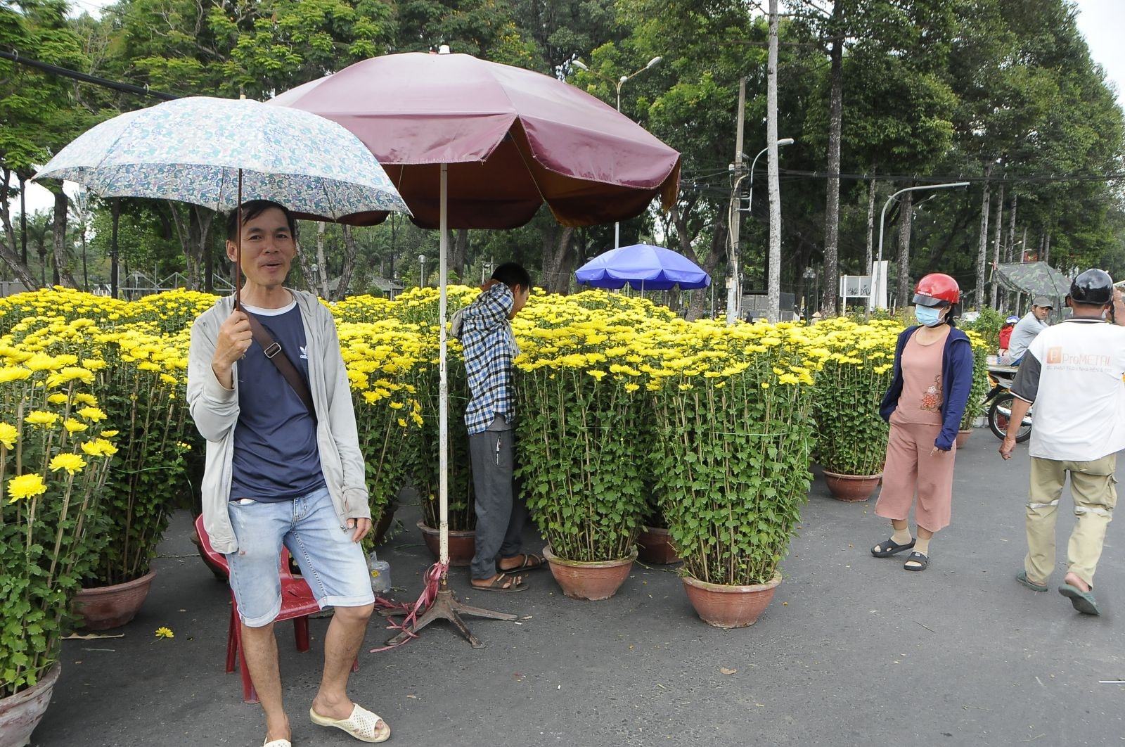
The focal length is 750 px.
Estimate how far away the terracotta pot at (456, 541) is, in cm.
483.2
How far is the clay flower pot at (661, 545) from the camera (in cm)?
492.2
